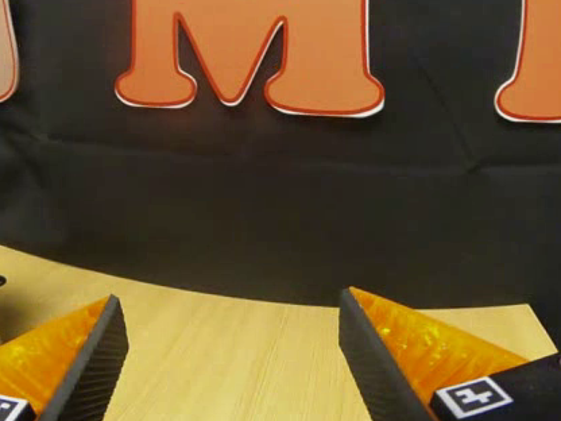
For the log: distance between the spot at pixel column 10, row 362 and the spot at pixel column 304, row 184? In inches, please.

About 20 in

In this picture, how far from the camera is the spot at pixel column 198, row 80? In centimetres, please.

About 53 cm

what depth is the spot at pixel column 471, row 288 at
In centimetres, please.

About 66 cm

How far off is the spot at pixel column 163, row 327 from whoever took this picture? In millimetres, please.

About 638 mm

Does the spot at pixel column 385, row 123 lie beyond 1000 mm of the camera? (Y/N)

N

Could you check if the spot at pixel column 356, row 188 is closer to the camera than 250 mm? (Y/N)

N

